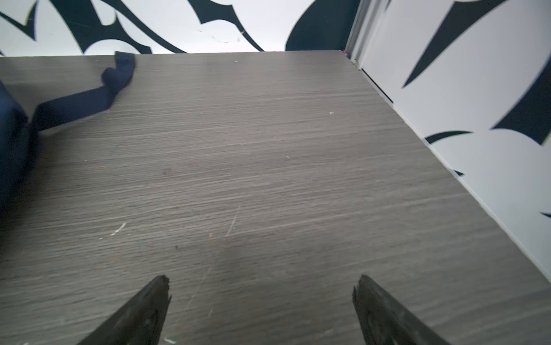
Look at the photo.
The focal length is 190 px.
Prompt: Depth of the spot at pixel (259, 196) from the viewer, in mm?
Response: 183

Prompt: please estimate depth for the spot at pixel (306, 331)
Report lengths in mm.
Response: 124

Prompt: Give me the range from the camera to the spot at pixel (392, 115). Report lengths in mm.
Response: 284

Prompt: Depth check: is the spot at pixel (480, 204) in front of the spot at pixel (97, 113) from the camera's point of view?
Response: yes

Prompt: the spot at pixel (445, 311) further than 65 millimeters from cam
Response: yes

Prompt: How far does the spot at pixel (404, 294) lie from the point of view of this shot, in mm?
Response: 141

Prompt: how far is the spot at pixel (259, 196) from the spot at pixel (480, 204) in real life
Report lengths in mm.
Response: 224

